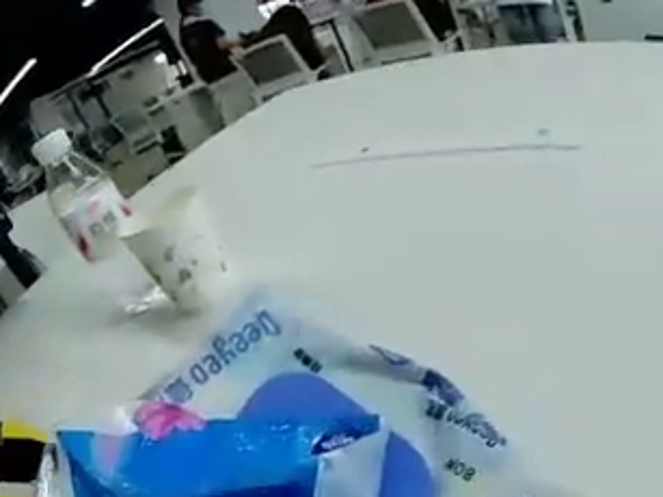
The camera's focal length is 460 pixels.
nearer the camera, point (204, 89) or point (325, 191) = point (325, 191)
point (456, 50)/point (208, 33) farther from lens = point (208, 33)
range to point (461, 61) = 82.2 cm
point (456, 50) to point (461, 61) dist = 194.4 cm
camera proximity point (618, 48) vs point (70, 450) = point (70, 450)
